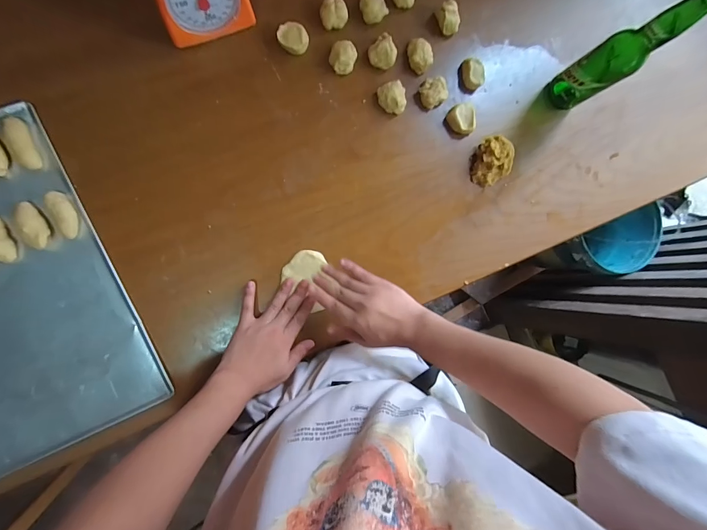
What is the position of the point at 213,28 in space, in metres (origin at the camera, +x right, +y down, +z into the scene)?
(-0.202, -0.340, 0.488)

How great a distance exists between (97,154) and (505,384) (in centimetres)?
60.0

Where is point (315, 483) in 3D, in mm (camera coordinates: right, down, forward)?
(-28, 163, 253)

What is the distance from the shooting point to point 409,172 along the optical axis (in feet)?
1.818

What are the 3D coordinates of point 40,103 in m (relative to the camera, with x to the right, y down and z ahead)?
(-0.431, -0.222, 0.465)

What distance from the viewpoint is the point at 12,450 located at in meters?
0.455

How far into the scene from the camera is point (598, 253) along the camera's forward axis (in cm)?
117.0

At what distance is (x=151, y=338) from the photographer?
0.486 m

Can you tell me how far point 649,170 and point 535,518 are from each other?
68.1cm

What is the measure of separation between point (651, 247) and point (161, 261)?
130.5cm

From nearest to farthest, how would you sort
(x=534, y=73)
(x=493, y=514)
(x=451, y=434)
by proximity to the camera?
(x=493, y=514) → (x=451, y=434) → (x=534, y=73)

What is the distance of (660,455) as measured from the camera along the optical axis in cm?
23.1

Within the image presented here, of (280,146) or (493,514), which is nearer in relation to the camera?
(493,514)

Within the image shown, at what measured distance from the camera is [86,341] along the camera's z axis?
18.61 inches

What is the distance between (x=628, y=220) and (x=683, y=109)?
0.584 metres

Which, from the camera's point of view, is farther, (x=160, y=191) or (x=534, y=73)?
(x=534, y=73)

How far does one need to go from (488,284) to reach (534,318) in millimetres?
207

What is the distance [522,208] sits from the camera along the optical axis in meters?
0.581

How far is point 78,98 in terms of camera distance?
47.6 cm

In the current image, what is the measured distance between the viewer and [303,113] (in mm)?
522

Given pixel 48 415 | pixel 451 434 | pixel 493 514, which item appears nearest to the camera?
pixel 493 514

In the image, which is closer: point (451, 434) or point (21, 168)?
point (451, 434)

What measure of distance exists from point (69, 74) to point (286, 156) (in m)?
0.315
